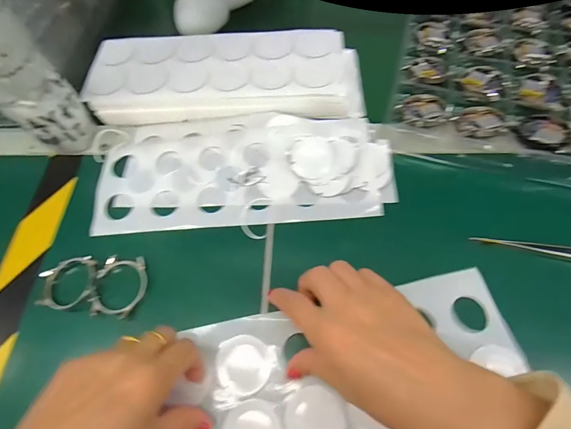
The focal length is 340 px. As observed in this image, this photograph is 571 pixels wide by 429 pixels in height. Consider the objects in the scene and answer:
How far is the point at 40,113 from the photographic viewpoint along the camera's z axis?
1.033ft

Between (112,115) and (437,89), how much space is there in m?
0.36

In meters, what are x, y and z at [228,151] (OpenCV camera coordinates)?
(-0.059, -0.065, 0.347)

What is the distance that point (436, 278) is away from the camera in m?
0.28

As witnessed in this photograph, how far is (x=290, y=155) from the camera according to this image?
0.34 m

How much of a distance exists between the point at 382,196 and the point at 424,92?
141mm

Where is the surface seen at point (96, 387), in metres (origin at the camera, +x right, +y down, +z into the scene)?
(-0.105, 0.096, 0.187)

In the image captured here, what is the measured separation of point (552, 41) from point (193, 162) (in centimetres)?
45.0

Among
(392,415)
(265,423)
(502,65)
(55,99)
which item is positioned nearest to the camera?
(392,415)

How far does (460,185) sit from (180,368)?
0.31 meters

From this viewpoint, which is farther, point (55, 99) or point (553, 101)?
point (553, 101)

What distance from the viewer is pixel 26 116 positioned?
314 millimetres

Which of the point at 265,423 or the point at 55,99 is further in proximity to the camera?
the point at 55,99

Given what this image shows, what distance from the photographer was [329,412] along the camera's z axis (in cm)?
24.5

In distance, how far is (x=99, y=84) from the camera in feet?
1.21

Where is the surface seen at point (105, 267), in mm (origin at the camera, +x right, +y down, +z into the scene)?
(-162, 48, 302)

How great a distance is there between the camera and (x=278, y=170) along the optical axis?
13.26 inches

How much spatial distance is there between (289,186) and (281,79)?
0.12 meters

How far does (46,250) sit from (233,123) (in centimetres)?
22.4

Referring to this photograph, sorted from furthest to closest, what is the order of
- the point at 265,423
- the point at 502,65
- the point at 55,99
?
the point at 502,65 → the point at 55,99 → the point at 265,423

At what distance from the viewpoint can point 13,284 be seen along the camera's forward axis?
0.31 m

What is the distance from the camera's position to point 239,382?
10.15 inches

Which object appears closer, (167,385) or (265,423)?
(167,385)
